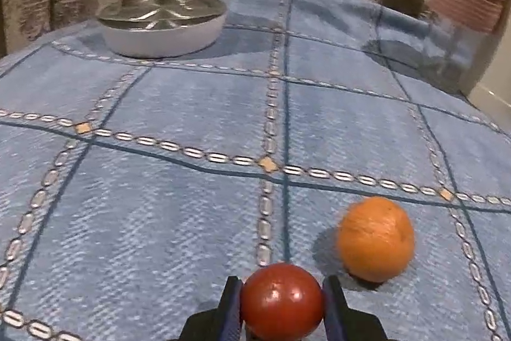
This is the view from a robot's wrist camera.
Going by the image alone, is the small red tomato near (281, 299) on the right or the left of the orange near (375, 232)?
Left.
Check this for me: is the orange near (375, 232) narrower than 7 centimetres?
Yes.
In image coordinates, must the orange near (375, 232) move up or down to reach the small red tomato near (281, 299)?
Down.
